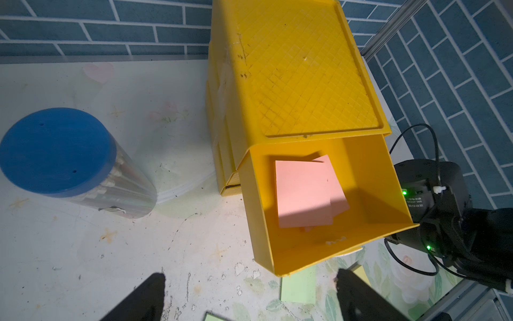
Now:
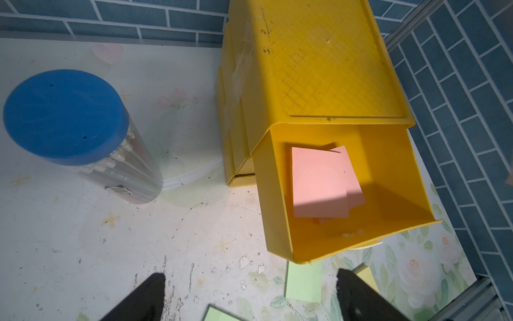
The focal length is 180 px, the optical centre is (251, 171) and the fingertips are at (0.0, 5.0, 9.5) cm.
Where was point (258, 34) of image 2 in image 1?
[236, 60]
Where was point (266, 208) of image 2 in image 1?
[251, 222]
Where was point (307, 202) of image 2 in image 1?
[292, 212]
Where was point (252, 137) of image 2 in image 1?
[237, 153]
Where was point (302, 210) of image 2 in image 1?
[287, 220]
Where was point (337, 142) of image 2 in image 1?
[320, 151]
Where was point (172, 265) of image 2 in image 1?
[169, 276]
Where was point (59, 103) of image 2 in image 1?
[50, 141]
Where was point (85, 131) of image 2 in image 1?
[75, 165]
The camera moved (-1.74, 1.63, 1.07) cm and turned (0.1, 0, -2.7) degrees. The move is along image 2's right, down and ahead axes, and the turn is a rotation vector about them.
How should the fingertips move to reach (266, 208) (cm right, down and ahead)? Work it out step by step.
Same point in image 1: (251, 222)
Lens distortion: small
Corrected for the turn = (251, 222) rotated by (-0.1, 0, 2.7) degrees = (249, 222)
Disparity in x = 249 − 266 = -17 px
Pixels from centre = 249 − 251 = -2 px
Depth = (focal length × move right − pixels from centre × move ahead) / disparity = (180 × (-1.74) − (-2) × 1.07) / (-17) = (-313.2 − (-2.14)) / (-17) = -311.06 / (-17) = 18.3 cm
Right of the camera ≈ 1.6 cm
Down from the camera ≈ 3.5 cm
From the fingertips = (right, down, depth) − fingertips = (1.6, 3.5, 18.3) − (0.0, 5.0, 9.5) = (1.6, -1.5, 8.8) cm
Between the fingers? no
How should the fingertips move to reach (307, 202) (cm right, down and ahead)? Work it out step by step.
Same point in image 1: (292, 212)
Lens distortion: small
Corrected for the turn = (292, 212) rotated by (-0.1, 0, 2.7) degrees = (290, 214)
Disparity in x = 290 − 307 = -17 px
Pixels from centre = 290 − 251 = 39 px
Depth = (focal length × move right − pixels from centre × move ahead) / disparity = (180 × (-1.74) − 39 × 1.07) / (-17) = (-313.2 − 41.73) / (-17) = -354.93 / (-17) = 20.9 cm
Right of the camera ≈ 6.6 cm
Down from the camera ≈ 3.4 cm
From the fingertips = (right, down, depth) − fingertips = (6.6, 3.4, 20.9) − (0.0, 5.0, 9.5) = (6.6, -1.6, 11.4) cm
Between the fingers? no
